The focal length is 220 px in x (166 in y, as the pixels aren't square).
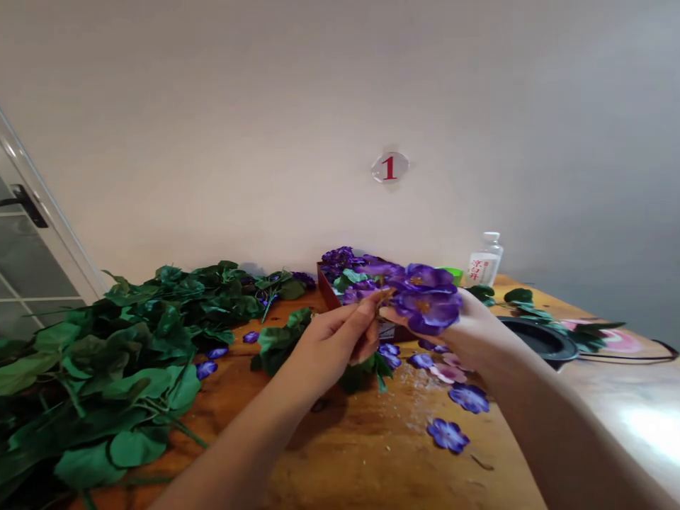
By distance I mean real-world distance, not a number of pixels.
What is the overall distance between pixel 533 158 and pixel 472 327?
0.777 meters

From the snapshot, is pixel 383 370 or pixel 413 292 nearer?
pixel 413 292

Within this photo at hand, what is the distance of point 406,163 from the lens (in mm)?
639

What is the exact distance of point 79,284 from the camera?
70.5 centimetres

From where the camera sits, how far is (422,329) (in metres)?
0.157

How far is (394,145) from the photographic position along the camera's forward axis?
61.5 centimetres

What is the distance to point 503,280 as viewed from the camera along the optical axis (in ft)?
2.542

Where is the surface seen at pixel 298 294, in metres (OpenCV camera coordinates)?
(-0.125, 0.153, 0.636)

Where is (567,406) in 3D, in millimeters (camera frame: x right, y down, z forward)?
(149, 134, 172)

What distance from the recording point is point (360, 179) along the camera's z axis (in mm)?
644

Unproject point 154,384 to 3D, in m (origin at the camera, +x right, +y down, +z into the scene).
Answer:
(-0.262, 0.242, 0.276)

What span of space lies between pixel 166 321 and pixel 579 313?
92.8 centimetres

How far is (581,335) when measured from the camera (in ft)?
1.702

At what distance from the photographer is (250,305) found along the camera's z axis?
0.548 meters

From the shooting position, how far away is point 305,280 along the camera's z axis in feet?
2.279

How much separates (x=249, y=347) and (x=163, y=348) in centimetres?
16.4

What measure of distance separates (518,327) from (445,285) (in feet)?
1.200

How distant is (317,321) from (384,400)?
10.34 inches

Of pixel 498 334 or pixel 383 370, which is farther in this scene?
pixel 383 370

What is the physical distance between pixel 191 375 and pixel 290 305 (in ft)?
1.055
